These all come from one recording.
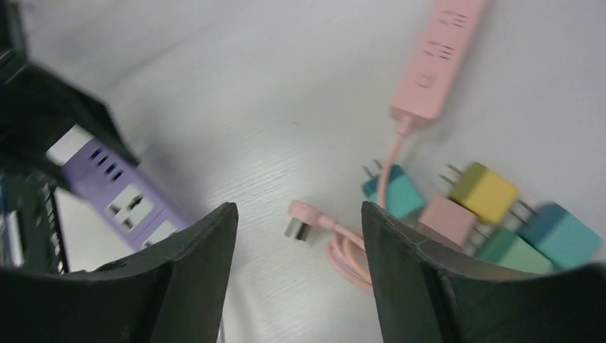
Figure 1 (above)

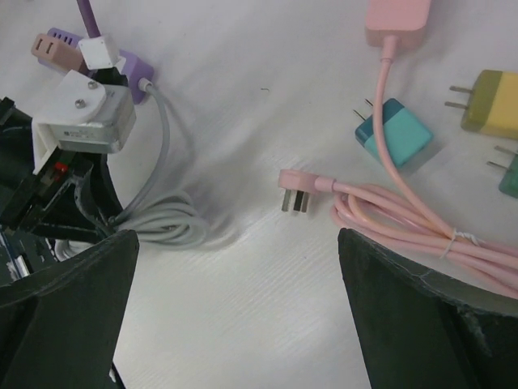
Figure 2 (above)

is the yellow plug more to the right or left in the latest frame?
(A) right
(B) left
A
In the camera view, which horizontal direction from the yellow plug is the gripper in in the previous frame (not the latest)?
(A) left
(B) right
A
